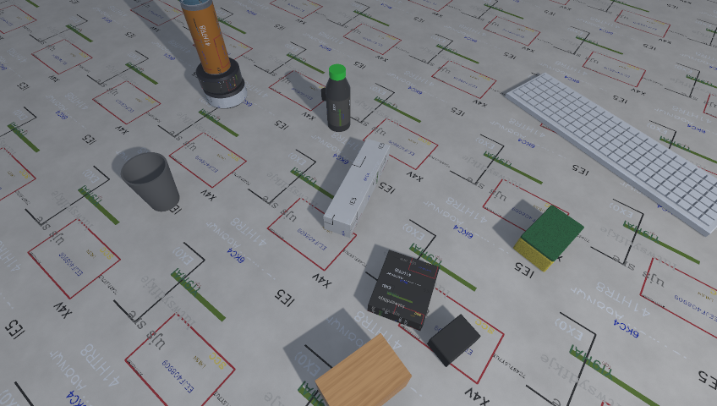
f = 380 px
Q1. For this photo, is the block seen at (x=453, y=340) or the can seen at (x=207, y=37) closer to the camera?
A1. block

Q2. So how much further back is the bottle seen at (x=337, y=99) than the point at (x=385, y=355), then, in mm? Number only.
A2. 242

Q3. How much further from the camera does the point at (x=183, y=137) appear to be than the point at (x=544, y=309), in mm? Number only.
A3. 192

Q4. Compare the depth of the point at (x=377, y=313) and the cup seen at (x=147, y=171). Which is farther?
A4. cup seen at (x=147, y=171)

